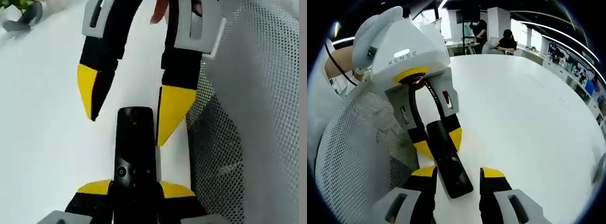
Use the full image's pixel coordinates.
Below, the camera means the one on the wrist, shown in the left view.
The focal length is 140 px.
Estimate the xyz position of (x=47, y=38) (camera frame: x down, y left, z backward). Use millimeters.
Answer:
(-185, 250, -259)

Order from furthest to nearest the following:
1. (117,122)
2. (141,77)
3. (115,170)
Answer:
(141,77), (117,122), (115,170)

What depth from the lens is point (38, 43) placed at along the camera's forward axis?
9.84 inches

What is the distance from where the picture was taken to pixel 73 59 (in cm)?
21.5

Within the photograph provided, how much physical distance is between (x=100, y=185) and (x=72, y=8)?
566 millimetres

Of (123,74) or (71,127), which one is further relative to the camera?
(123,74)

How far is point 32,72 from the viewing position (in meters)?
0.196

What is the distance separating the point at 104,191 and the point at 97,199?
11 millimetres

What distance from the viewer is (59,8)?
370 mm

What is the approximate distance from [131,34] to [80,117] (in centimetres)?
19.9

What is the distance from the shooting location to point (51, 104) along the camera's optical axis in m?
0.166

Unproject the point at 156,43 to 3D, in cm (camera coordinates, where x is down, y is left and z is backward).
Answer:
(-12.5, -1.4, -24.5)

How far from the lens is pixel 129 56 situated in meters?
0.221

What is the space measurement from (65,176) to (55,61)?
0.203 m

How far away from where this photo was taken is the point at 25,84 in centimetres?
18.1

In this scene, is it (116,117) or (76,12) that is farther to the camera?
(76,12)

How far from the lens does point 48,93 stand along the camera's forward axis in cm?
17.4
